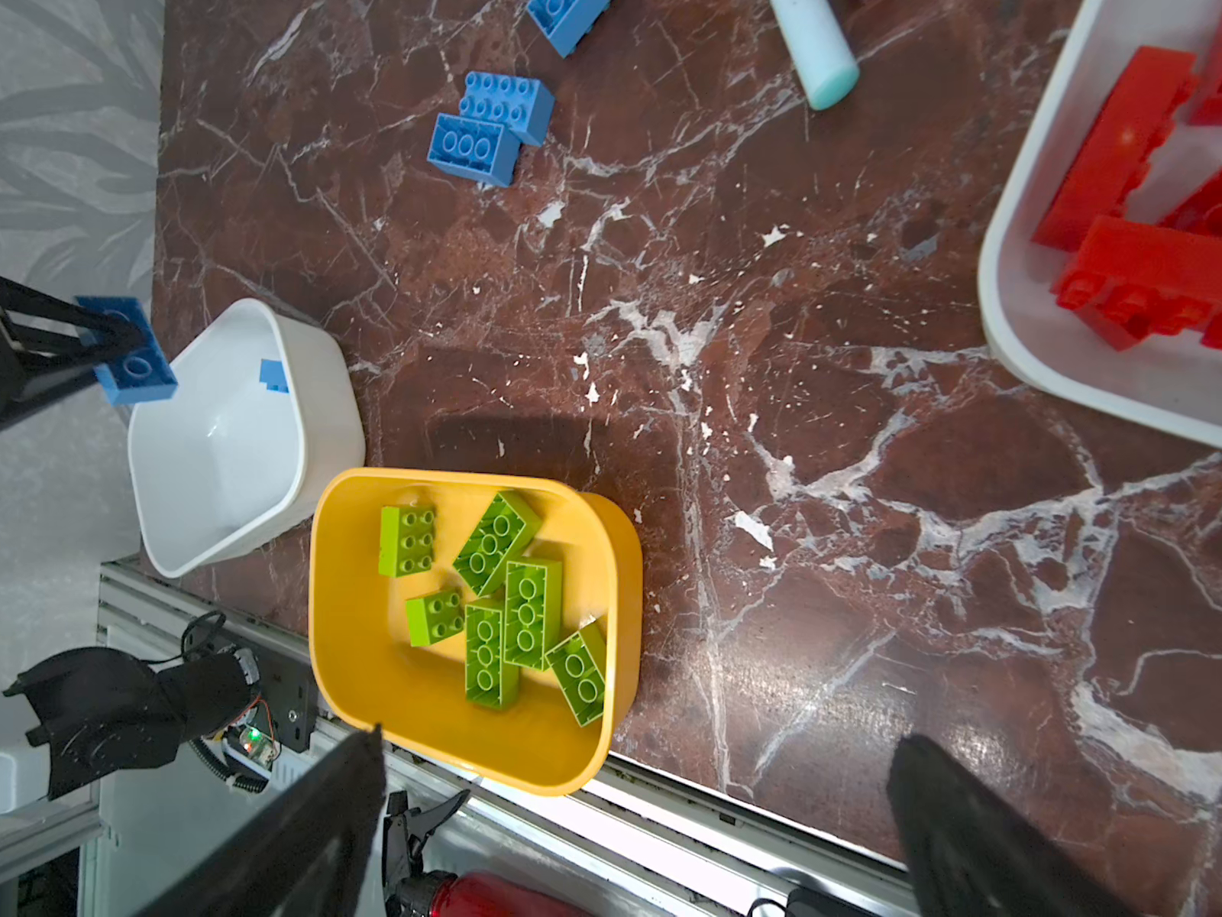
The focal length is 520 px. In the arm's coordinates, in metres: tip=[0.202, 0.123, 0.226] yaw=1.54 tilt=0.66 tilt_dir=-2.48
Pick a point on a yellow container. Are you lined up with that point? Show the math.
Yellow container: at (386, 682)
Where the gripper would land if lowered vertically: (796, 565)
Offset right in the picture ≈ -0.288 m
Offset up in the picture ≈ -0.095 m
Picture right, in the arm's axes = (cos(yaw), sin(yaw)) = (cos(1.54), sin(1.54)) = (0.031, 1.000)
Picture up, in the arm's axes = (-sin(yaw), cos(yaw)) = (-1.000, 0.031)
Move = offset right × picture right + offset up × picture up = -0.288 × (0.031, 1.000) + (-0.095) × (-1.000, 0.031) = (0.086, -0.291) m
New position = tip + move = (0.202, 0.123) + (0.086, -0.291) = (0.288, -0.168) m
Length of the move = √(0.086² + (-0.291)²) = 0.303 m
Lined up (within 0.02 m)? 0.303 ≥ 0.02, so no
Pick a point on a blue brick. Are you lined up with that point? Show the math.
Blue brick: at (508, 100)
Where the gripper would land if lowered vertically: (796, 565)
Offset right in the picture ≈ -0.181 m
Offset up in the picture ≈ 0.288 m
Picture right, in the arm's axes = (cos(yaw), sin(yaw)) = (cos(1.54), sin(1.54)) = (0.031, 1.000)
Picture up, in the arm's axes = (-sin(yaw), cos(yaw)) = (-1.000, 0.031)
Move = offset right × picture right + offset up × picture up = -0.181 × (0.031, 1.000) + 0.288 × (-1.000, 0.031) = (-0.294, -0.172) m
New position = tip + move = (0.202, 0.123) + (-0.294, -0.172) = (-0.092, -0.049) m
Length of the move = √((-0.294)² + (-0.172)²) = 0.341 m
Lined up (within 0.02 m)? 0.341 ≥ 0.02, so no
